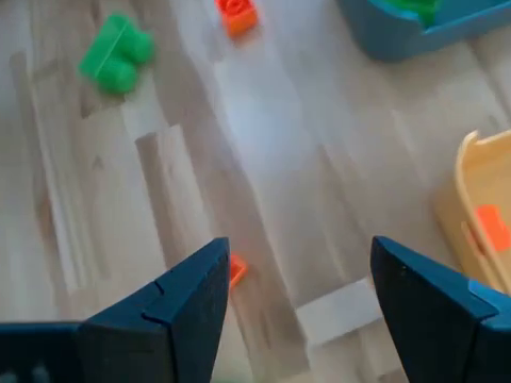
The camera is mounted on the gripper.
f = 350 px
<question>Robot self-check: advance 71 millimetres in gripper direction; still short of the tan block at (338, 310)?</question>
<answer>yes</answer>
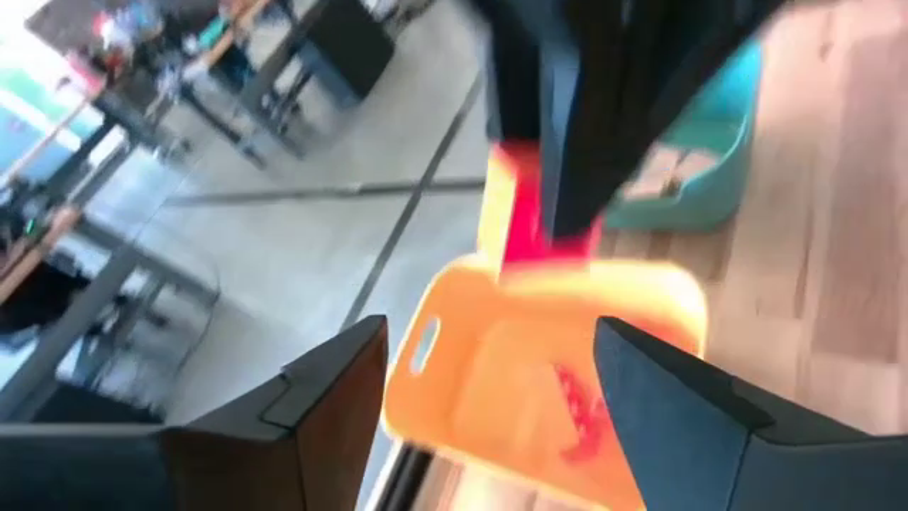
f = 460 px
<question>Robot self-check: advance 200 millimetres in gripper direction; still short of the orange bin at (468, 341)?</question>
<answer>yes</answer>
